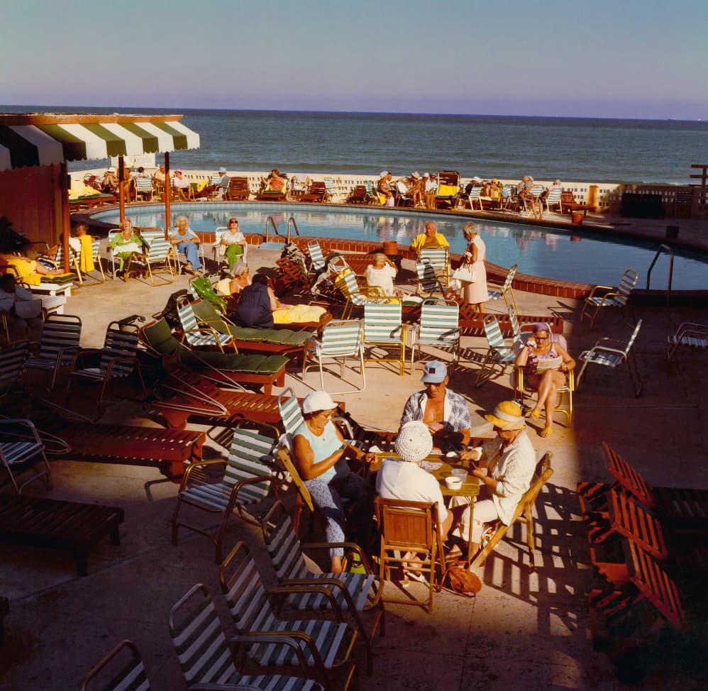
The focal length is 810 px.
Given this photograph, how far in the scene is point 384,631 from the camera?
435cm

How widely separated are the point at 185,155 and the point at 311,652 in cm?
6461

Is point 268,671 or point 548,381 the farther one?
point 548,381

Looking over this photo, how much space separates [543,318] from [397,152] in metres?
66.2

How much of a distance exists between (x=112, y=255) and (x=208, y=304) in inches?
173

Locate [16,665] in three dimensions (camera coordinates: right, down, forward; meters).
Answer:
(-1.69, 1.60, 4.08)

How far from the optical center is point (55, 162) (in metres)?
10.1

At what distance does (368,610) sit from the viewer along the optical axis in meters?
4.46

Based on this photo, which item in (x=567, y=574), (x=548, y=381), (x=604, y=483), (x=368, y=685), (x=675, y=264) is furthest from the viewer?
(x=675, y=264)

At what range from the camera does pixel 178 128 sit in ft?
47.3

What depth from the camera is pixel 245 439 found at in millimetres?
5559

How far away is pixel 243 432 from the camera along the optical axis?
5605mm

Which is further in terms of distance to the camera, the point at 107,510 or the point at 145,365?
the point at 145,365

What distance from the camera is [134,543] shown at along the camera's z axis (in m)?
5.22

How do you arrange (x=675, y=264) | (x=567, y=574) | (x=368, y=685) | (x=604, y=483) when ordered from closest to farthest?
(x=368, y=685) → (x=567, y=574) → (x=604, y=483) → (x=675, y=264)

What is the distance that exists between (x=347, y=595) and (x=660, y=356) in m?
6.66

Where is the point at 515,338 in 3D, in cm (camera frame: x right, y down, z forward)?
(168, -8, 845)

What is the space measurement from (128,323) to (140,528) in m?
3.45

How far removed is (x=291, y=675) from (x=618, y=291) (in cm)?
790

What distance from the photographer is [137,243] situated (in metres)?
12.8

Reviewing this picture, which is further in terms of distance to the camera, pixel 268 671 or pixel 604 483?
pixel 604 483

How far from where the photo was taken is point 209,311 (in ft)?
29.1

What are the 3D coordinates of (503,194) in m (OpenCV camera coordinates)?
(4.24, -4.30, 23.11)
